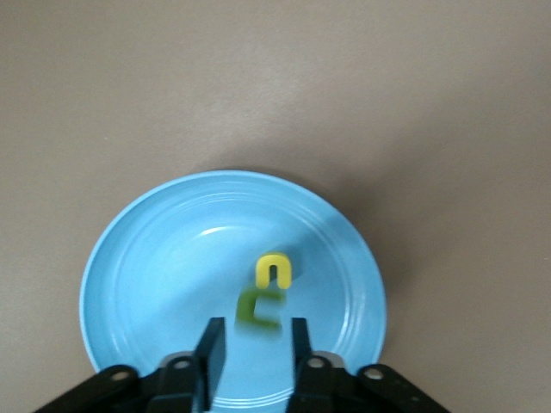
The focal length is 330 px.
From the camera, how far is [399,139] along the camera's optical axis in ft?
0.71

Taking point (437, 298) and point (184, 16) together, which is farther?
point (437, 298)

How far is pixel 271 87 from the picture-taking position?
210 millimetres

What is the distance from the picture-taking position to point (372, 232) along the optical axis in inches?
8.95

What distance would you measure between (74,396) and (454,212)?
22.6 cm

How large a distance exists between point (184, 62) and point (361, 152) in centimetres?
12.5

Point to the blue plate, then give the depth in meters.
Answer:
(147,267), 0.226 meters

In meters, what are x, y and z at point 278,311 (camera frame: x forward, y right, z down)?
(0.231, 0.000, 0.070)

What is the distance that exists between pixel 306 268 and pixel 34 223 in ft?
0.62

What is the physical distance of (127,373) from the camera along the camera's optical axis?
0.357 ft

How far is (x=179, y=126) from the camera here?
0.21 m

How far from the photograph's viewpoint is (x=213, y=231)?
221 mm

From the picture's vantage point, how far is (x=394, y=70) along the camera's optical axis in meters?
0.21

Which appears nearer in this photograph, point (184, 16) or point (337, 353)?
point (184, 16)

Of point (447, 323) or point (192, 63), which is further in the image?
point (447, 323)

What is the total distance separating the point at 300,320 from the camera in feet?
0.52

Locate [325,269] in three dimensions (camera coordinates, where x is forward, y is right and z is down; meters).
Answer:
(0.224, 0.031, 0.040)

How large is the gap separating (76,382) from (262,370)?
0.465ft
